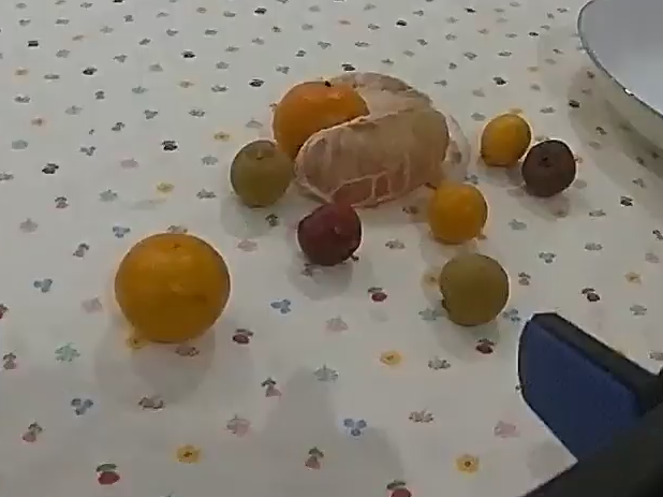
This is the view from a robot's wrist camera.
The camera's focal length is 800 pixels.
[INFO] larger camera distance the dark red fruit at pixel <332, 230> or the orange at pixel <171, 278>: The dark red fruit.
